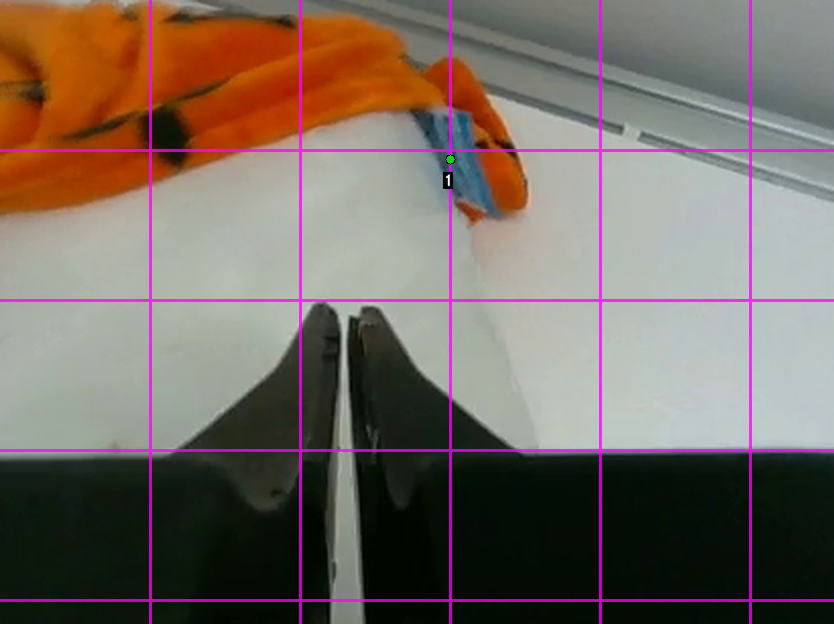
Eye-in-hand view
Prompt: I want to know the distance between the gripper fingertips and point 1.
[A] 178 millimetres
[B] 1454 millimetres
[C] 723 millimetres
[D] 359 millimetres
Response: [A]

